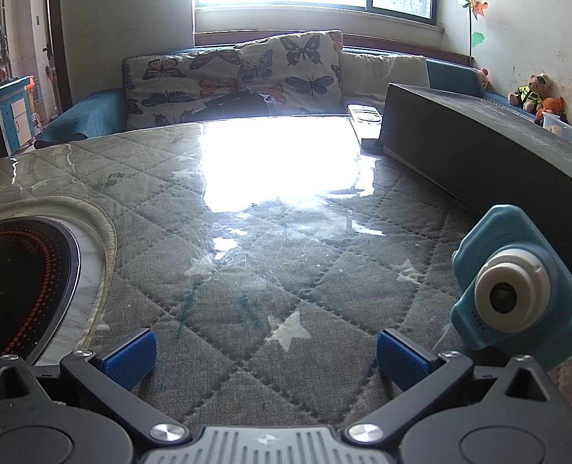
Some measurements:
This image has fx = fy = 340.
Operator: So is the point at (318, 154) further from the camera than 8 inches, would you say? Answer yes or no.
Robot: Yes
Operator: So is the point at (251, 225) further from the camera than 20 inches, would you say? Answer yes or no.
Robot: No
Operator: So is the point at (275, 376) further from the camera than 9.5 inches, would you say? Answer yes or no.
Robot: No
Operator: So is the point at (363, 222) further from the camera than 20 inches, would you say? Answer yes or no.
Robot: No
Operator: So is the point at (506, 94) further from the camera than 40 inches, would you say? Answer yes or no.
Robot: Yes
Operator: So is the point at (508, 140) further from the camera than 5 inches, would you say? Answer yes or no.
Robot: Yes
